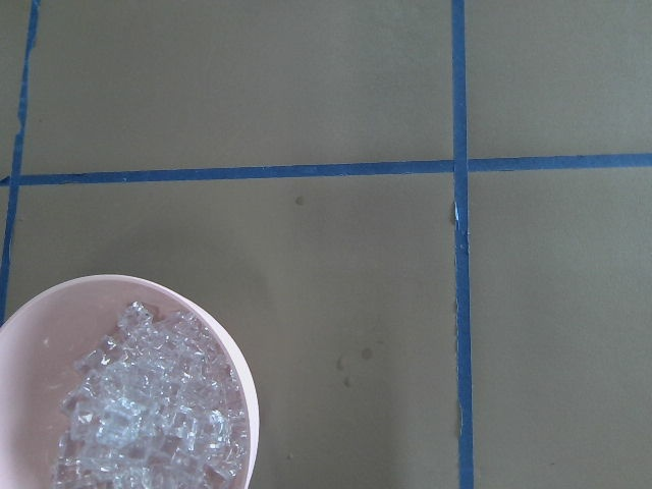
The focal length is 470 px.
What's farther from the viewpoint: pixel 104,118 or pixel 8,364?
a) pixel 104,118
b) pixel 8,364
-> a
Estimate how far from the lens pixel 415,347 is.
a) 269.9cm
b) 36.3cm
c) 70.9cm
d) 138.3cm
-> b
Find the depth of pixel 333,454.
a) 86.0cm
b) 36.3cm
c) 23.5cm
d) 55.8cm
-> b
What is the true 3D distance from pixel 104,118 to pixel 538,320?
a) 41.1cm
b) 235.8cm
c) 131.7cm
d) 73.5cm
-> a
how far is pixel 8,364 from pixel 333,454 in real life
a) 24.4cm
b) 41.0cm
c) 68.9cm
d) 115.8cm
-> a
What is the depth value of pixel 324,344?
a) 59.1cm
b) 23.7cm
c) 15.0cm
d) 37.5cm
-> d
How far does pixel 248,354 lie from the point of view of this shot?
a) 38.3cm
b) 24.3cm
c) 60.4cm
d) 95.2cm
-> a
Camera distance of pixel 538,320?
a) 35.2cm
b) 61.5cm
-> a
